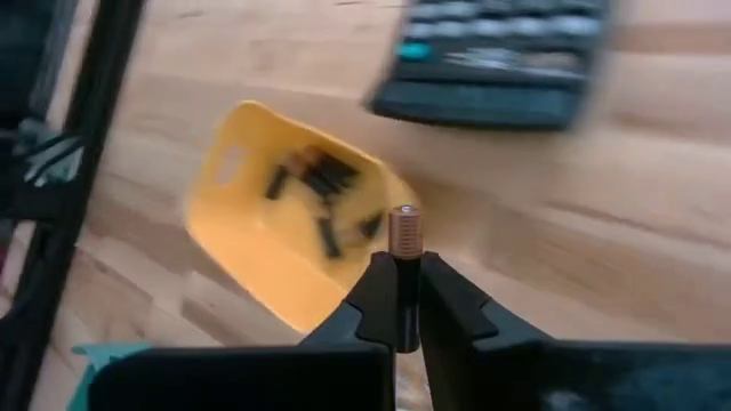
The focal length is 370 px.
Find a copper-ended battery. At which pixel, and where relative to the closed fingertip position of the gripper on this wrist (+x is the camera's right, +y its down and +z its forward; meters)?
(403, 234), offset (-0.002, -0.011, -0.010)

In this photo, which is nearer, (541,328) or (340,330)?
(340,330)

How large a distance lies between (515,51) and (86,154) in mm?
494

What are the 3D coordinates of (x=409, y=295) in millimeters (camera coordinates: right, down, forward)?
(10, 22, 94)

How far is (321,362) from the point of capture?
0.04m

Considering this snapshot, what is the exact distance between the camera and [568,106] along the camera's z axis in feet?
0.56

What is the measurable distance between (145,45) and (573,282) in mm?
511

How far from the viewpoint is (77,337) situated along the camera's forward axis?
1.405 ft

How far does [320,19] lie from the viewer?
12.19 inches

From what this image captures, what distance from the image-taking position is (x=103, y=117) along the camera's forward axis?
1.487 ft

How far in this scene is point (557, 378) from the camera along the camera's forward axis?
3.5 centimetres

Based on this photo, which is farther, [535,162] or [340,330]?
[535,162]

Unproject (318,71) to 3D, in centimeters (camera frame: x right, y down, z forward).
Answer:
(-4.3, -11.2, 30.3)

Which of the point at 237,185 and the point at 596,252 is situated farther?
the point at 237,185

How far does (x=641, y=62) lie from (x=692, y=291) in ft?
0.39

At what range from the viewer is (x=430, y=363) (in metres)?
0.08

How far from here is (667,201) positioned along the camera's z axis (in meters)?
0.18
